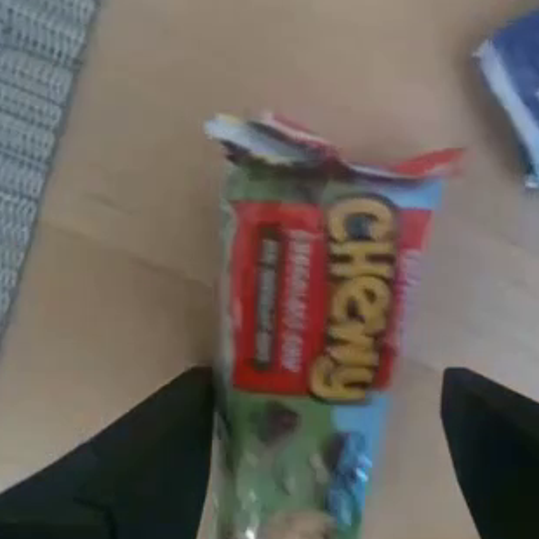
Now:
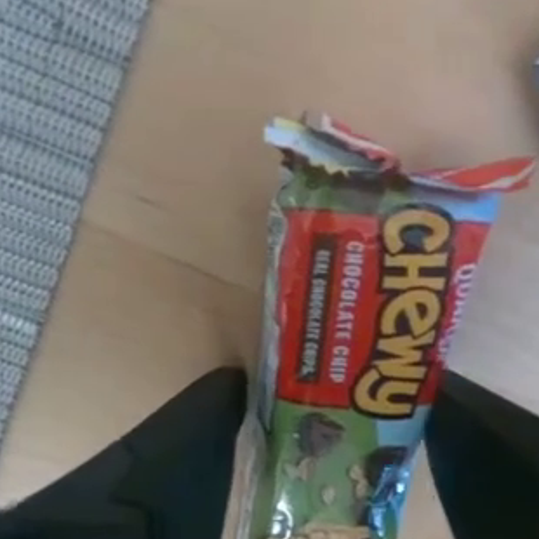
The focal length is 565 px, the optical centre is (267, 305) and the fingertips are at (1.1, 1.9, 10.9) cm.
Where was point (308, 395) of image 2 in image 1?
[263, 384]
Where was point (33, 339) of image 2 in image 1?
out of view
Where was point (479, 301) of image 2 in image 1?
[433, 290]
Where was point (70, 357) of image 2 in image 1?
[33, 358]
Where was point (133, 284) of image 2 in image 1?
[92, 283]
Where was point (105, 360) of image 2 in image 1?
[67, 360]
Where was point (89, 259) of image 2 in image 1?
[49, 260]
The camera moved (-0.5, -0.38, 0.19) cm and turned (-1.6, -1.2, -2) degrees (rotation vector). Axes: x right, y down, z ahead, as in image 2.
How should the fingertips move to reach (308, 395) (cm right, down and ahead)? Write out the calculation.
Match in image 1: (263, 384)
Lens distortion: small
Without the rotation = (263, 384) rotated by (1.6, 1.2, 2) degrees = (272, 368)
Shift in x = 272 - 308 = -36 px
Pixels from centre = 272 - 267 = 5 px
Depth = (focal length × move right - pixels from centre × move ahead) / shift = (565 × (-0.5) - 5 × 0.19) / (-36) = (-282.5 - 0.95) / (-36) = -283.45 / (-36) = 7.9 cm
Right of the camera = (x - centre x) × depth / focal length = (308 - 267) × 7.9 / 565 = 0.6 cm
Down from the camera = (y - centre y) × depth / focal length = (395 - 305) × 7.9 / 565 = 1.3 cm
From the fingertips = (right, down, depth) - fingertips = (0.6, 1.3, 7.9) - (1.1, 1.9, 10.9) = (-0.5, -0.6, -3.0) cm
Between the fingers? maybe
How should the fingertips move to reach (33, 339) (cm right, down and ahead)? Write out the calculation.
Match in image 1: out of view, so can't triangulate
Depth ≈ 9.5 cm
Right of the camera = (x - centre x) × depth / focal length = (33 - 267) × 9.5 / 565 = -3.9 cm
Down from the camera = (y - centre y) × depth / focal length = (339 - 305) × 9.5 / 565 = 0.6 cm
From the fingertips = (right, down, depth) - fingertips = (-3.9, 0.6, 9.5) - (1.1, 1.9, 10.9) = (-5.0, -1.3, -1.4) cm
Between the fingers? no
